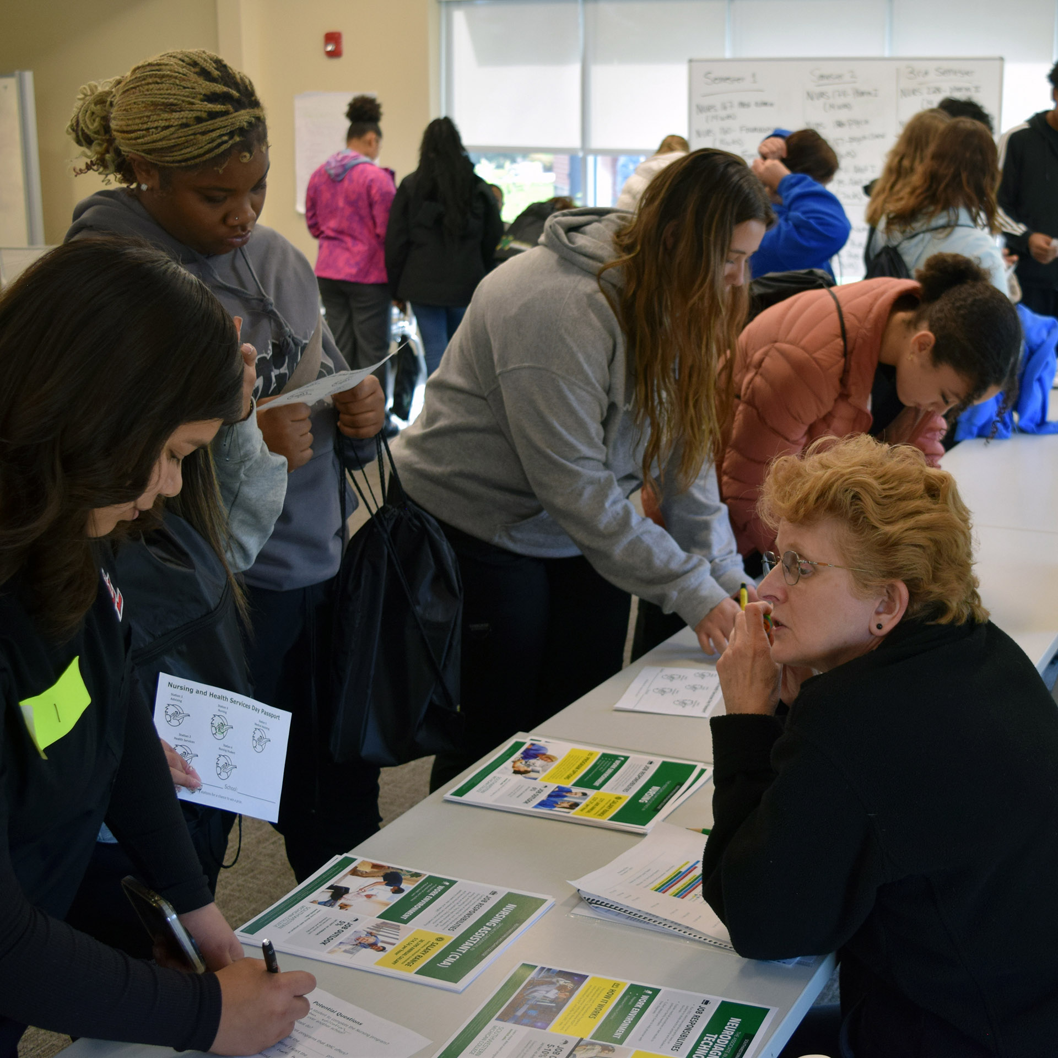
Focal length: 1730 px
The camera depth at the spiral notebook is 1.83 m.
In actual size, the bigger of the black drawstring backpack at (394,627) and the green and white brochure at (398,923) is the black drawstring backpack.
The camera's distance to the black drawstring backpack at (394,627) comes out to 2.32 m.
